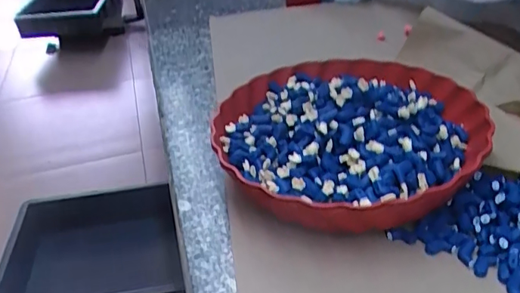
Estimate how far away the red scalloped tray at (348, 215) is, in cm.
48.2
